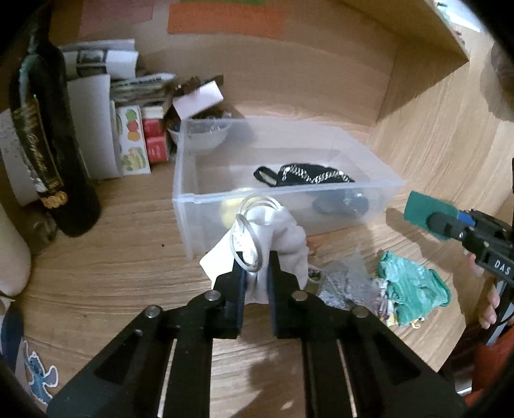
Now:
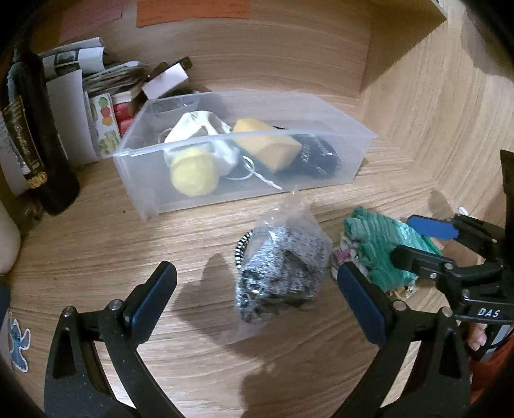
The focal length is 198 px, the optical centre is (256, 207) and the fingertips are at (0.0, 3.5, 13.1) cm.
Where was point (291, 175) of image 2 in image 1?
[330, 218]
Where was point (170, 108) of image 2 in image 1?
[203, 130]
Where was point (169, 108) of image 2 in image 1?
[202, 130]
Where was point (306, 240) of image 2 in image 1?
[358, 288]
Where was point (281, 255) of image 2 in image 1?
[343, 300]
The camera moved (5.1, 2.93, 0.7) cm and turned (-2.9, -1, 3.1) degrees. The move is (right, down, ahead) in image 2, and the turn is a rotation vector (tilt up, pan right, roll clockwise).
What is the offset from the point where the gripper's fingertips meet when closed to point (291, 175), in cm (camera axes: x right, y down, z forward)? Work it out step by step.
Same point in image 1: (330, 218)
Lens distortion: too large to triangulate
Estimated depth ≈ 19.4 cm
Right of the camera ≈ 3.5 cm
Down from the camera ≈ -3.3 cm
From the fingertips = (right, down, depth) − fingertips = (3.5, -3.3, 19.4) − (0.0, 3.5, 13.1) = (3.5, -6.8, 6.3) cm
Is that point where the fingertips would close? no
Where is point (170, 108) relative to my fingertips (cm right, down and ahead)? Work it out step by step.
Same point in image 1: (203, 130)
Lens distortion: too large to triangulate
Estimated depth ≈ 24.0 cm
Right of the camera ≈ -12.4 cm
Down from the camera ≈ -14.3 cm
From the fingertips = (right, down, depth) − fingertips = (-12.4, -14.3, 24.0) − (0.0, 3.5, 13.1) = (-12.4, -17.8, 10.9) cm
Is that point where the fingertips would close? no
